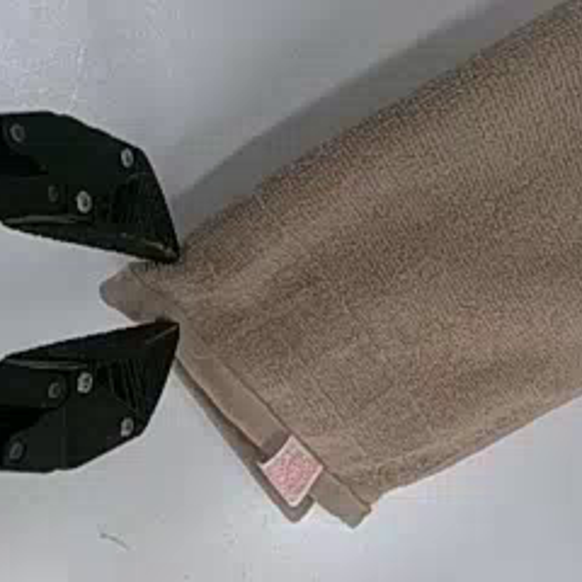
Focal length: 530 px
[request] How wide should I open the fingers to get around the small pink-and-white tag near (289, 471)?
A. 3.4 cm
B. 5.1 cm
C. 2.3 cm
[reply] C. 2.3 cm
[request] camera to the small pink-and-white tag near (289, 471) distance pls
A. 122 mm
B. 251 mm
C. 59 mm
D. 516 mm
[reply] B. 251 mm
